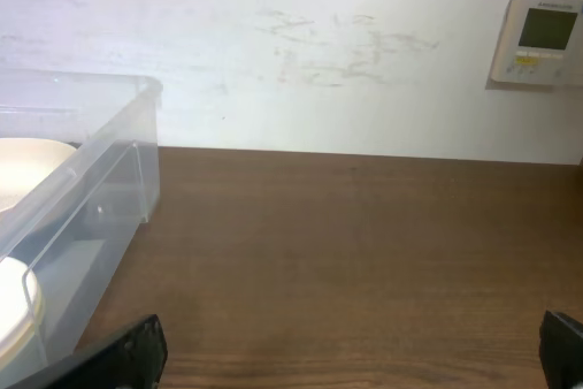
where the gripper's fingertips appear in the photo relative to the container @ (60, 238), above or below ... below
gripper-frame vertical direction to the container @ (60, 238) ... down
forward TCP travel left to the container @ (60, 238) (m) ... 0.126
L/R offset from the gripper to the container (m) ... left: 0.178
